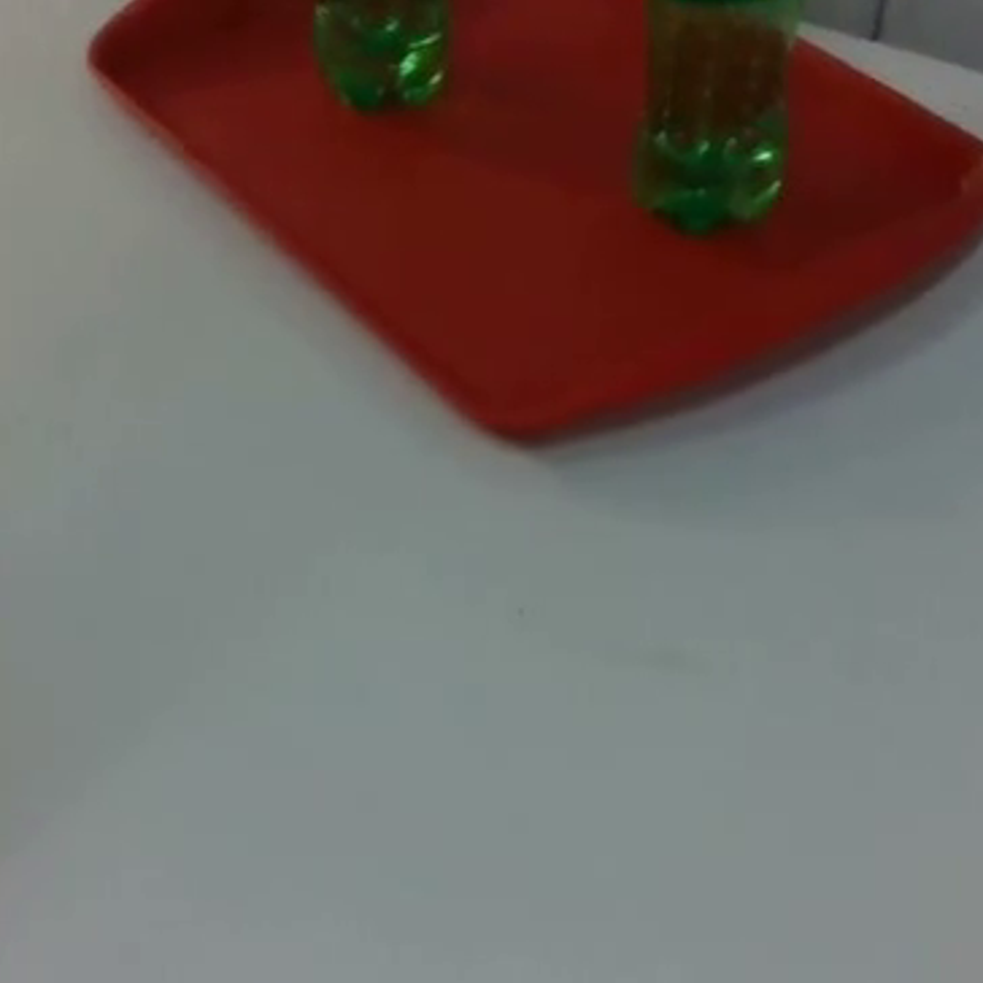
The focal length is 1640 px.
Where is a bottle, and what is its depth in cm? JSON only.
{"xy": [714, 139], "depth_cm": 63.4}
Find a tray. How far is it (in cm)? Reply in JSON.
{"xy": [473, 222], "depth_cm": 67.4}
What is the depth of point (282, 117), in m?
0.736
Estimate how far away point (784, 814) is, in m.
0.478
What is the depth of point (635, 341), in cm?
61.6
